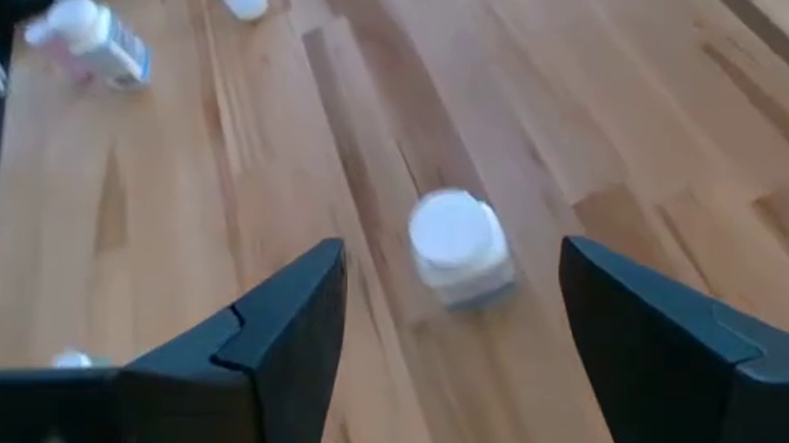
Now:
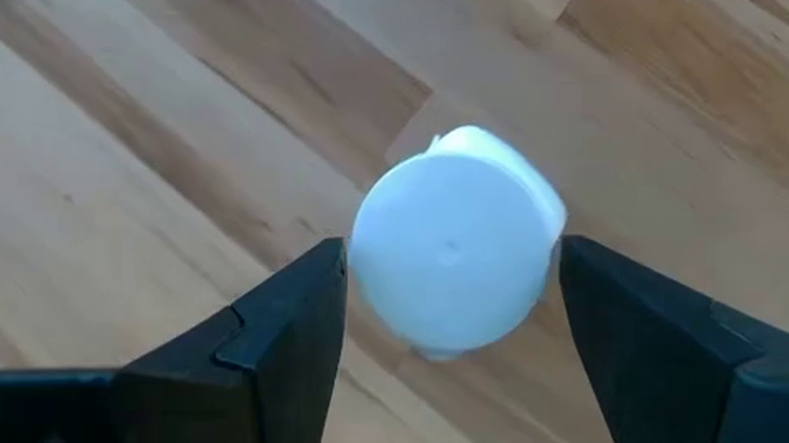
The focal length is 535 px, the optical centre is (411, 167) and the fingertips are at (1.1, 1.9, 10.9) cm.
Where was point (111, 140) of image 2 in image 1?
[337, 161]
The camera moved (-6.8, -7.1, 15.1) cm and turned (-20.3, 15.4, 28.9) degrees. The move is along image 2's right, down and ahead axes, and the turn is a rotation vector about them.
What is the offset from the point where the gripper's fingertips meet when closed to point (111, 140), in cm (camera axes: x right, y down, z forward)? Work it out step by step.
Same point in image 1: (337, 161)
Lens distortion: small
Corrected for the turn = (337, 161) rotated by (20.3, -15.4, -28.9) degrees = (133, 44)
Disparity in y = 44 - 140 = -96 px
Pixels from centre = 44 - 167 = -123 px
Depth = (focal length * move down - pixels from centre * move ahead) / disparity = (535 * (-7.1) - (-123) * 15.1) / (-96) = (-3798.5 - (-1857.3)) / (-96) = -1941.2 / (-96) = 20.2 cm
Right of the camera ~ -11.5 cm
Down from the camera ~ -1.0 cm
Offset = (right, down, depth) - fingertips = (-11.5, -1.0, 20.2) - (1.1, 1.9, 10.9) = (-12.6, -2.9, 9.3) cm
Would closing now pinch that exact spot? no
